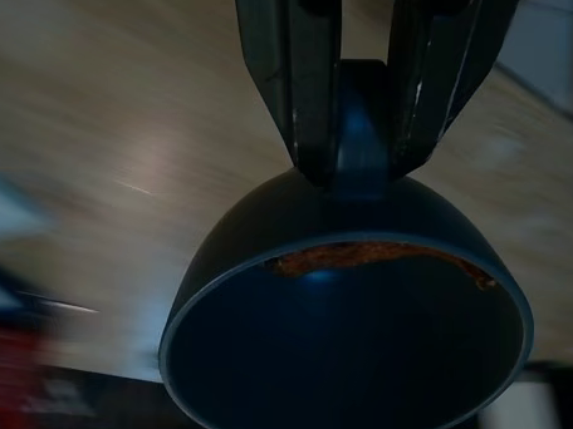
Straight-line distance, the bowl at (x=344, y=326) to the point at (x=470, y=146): 18.7 cm.
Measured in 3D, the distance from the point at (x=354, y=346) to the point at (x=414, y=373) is 2.4 cm.
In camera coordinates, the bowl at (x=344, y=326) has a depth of 17.6 cm.
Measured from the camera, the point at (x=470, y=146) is 31.3 cm away.
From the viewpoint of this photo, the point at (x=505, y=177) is 34.0 cm away.
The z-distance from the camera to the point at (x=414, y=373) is 15.8 cm.
